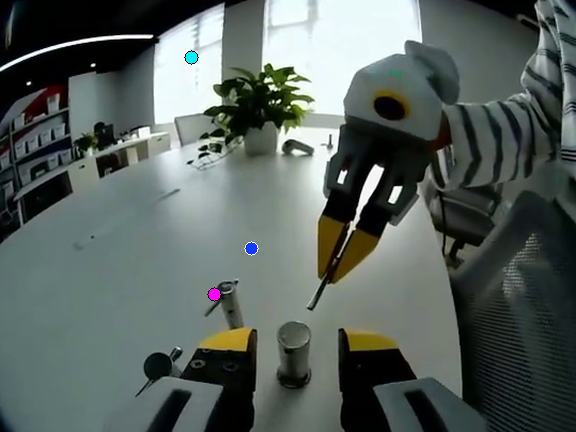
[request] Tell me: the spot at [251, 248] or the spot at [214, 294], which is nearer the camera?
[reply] spot at [214, 294]
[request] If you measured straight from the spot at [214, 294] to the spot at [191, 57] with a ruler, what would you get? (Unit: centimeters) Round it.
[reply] 384
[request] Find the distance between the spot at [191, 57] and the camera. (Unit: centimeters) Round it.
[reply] 267
